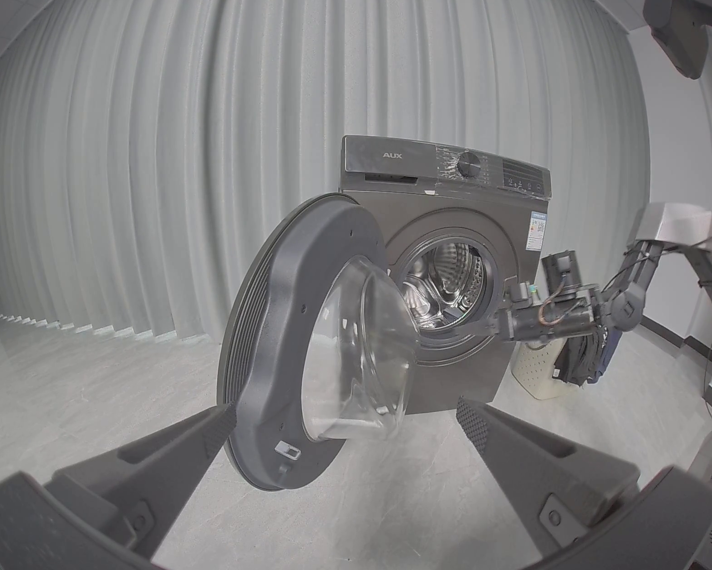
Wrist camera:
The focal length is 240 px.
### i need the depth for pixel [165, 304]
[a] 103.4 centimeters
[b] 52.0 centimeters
[a]

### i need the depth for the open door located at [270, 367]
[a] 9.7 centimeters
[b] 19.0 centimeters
[b]

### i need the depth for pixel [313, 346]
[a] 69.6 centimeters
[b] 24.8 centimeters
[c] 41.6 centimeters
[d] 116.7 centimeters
[b]

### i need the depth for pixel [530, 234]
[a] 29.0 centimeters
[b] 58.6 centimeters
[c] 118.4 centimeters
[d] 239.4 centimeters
[b]

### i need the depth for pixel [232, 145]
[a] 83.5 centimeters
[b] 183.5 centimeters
[a]

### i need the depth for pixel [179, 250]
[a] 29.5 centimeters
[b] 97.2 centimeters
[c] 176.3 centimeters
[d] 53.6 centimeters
[b]

